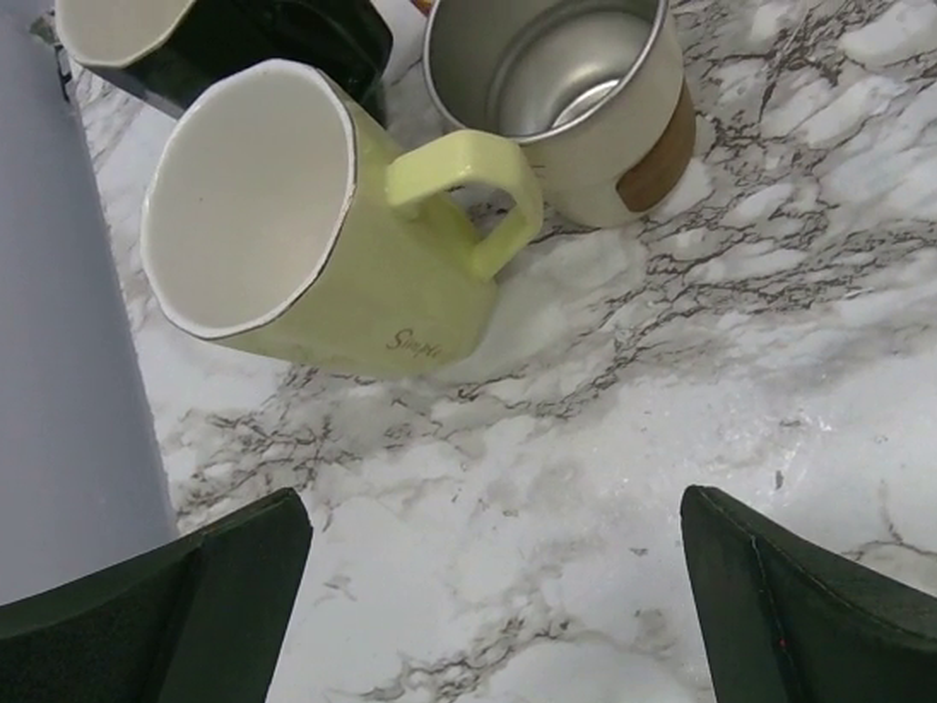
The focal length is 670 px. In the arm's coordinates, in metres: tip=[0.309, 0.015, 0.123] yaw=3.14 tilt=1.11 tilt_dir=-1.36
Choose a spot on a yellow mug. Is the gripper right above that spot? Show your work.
Yellow mug: pixel (301, 240)
Where the gripper would land: (623, 521)
Error right in the image: about -0.072 m
Error up in the image: about 0.084 m
Image right, in the arm's axes = (cos(yaw), sin(yaw)) = (cos(3.14), sin(3.14)) = (-1.000, 0.002)
Image up, in the arm's axes = (-sin(yaw), cos(yaw)) = (-0.002, -1.000)
Move = error right * image right + error up * image up = -0.072 * (-1.000, 0.002) + 0.084 * (-0.002, -1.000) = (0.072, -0.084) m
New position = tip + move = (0.309, 0.015) + (0.072, -0.084) = (0.381, -0.069) m
Distance to move = sqrt(0.072^2 + (-0.084)^2) = 0.111 m
Lined up (within 0.02 m)? 0.111 >= 0.02, so no
